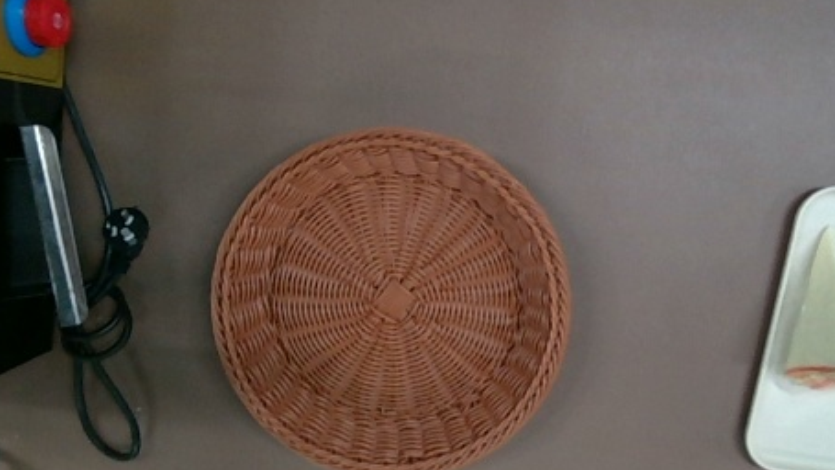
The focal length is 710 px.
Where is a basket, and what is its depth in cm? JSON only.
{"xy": [393, 285], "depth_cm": 62.1}
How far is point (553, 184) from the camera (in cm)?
62.5
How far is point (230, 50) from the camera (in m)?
0.606
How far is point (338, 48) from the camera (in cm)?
60.7
